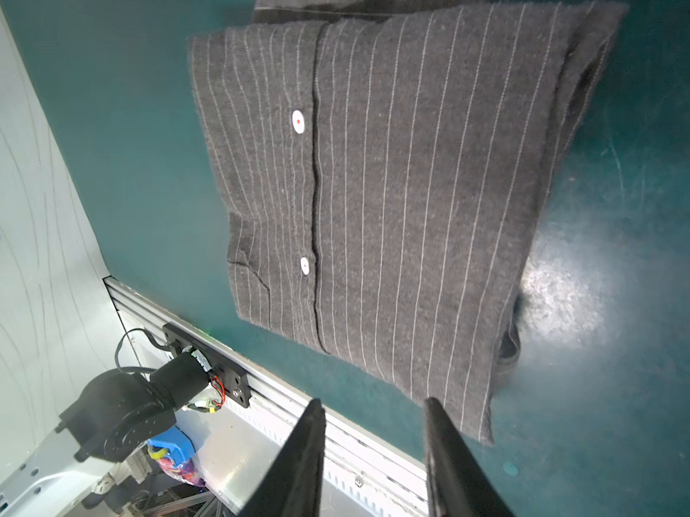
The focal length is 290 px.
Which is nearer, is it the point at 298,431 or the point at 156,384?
the point at 298,431

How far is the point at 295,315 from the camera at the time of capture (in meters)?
0.237

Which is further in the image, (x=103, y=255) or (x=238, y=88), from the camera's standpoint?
(x=103, y=255)

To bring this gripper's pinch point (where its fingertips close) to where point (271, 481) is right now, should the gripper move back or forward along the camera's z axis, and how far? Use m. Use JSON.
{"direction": "back", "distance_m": 0.028}

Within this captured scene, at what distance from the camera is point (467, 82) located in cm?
11.5

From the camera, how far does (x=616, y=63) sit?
0.111 meters

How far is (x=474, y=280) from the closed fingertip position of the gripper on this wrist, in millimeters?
83

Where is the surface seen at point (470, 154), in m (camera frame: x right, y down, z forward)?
(0.056, -0.043, 0.123)

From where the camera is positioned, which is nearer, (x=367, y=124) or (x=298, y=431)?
(x=298, y=431)

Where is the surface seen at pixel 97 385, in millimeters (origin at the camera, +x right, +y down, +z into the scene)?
(-300, 144, 381)

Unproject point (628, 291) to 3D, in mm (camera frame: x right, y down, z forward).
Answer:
(144, 15, 137)

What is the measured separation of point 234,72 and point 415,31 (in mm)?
125

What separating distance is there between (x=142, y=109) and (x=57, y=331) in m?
0.501

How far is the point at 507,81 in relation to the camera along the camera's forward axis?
0.108 metres

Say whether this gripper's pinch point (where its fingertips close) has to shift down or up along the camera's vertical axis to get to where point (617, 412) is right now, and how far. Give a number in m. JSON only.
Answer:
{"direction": "down", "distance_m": 0.038}

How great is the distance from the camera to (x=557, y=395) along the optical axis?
0.587 feet

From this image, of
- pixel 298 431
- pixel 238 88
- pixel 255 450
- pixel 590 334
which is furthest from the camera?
pixel 255 450

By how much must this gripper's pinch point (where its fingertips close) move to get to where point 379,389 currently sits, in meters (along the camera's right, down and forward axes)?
(0.028, 0.068, 0.182)

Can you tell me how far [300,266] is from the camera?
0.212 meters

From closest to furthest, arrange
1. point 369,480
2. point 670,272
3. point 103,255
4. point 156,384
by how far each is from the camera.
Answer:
point 670,272, point 369,480, point 156,384, point 103,255

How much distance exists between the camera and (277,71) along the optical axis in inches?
6.61

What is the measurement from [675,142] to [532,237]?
0.221ft

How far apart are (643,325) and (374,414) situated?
0.752ft

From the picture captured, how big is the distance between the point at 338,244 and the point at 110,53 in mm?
347

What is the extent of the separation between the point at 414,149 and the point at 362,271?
0.244ft

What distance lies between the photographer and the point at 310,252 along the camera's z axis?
197 mm

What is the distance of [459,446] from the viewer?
70 millimetres
